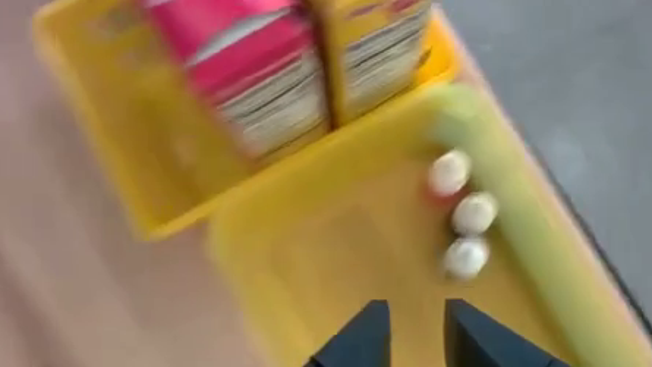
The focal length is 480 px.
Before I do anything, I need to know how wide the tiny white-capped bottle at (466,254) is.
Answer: That'd be about 2 centimetres.
